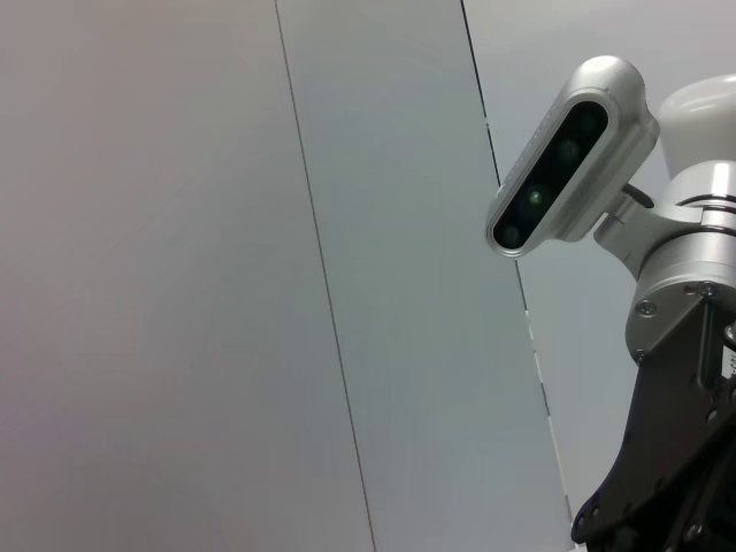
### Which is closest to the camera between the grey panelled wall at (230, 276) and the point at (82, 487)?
Pretty sure it's the point at (82, 487).

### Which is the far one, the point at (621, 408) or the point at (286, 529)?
Looks like the point at (621, 408).

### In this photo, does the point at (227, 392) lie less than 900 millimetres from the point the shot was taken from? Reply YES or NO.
YES

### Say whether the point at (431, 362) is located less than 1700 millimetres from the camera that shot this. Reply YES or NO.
YES

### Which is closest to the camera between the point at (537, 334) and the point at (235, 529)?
That's the point at (235, 529).

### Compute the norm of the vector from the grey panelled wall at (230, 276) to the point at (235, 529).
The distance is about 200 millimetres.

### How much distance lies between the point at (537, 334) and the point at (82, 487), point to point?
Close to 647 millimetres.

